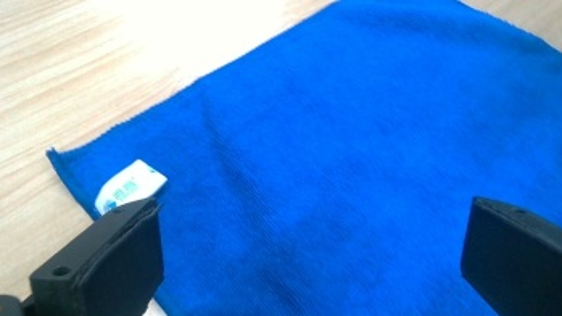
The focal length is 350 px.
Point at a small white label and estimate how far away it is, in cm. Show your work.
Pixel: (129, 184)
Endpoints: (96, 209), (155, 170)
Size in the image = √((155 - 96)² + (209 - 170)²) = 71 px
Actual size ≈ 3.3 cm
Depth = focal length × actual size / size in the image = 350 × 3.3 / 71 = 16.3 cm
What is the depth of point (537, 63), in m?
0.234
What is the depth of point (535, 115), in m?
0.212
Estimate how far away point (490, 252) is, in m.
0.087
